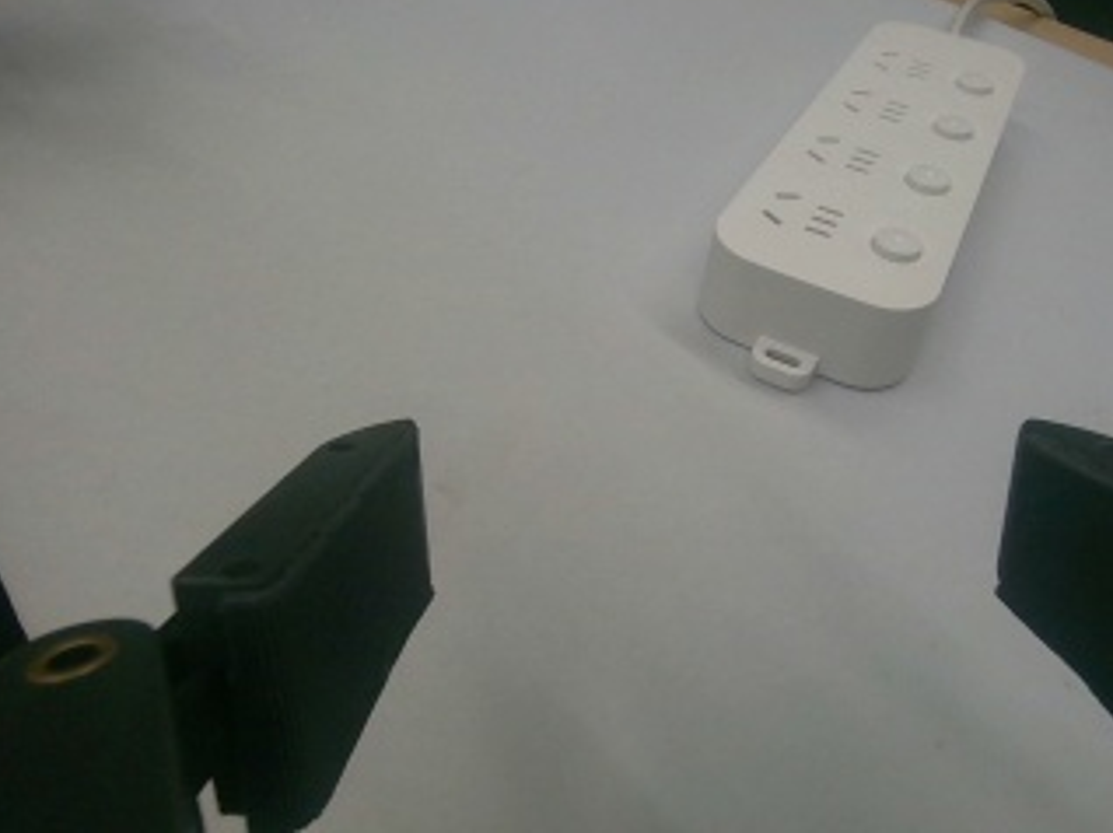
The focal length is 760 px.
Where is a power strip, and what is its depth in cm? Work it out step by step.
Position in the image: (845, 222)
Opposite edges: (761, 167), (957, 243)
Apparent span = sqrt((957 - 761)^2 + (243 - 167)^2) = 210 px
True span: about 6.4 cm
Distance = focal length * true span / apparent span = 760 * 6.4 / 210 = 23.2 cm
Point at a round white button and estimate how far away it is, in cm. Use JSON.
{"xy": [894, 243], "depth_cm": 21.9}
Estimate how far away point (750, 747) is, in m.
0.154
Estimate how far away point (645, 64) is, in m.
0.357
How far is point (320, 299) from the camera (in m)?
0.233
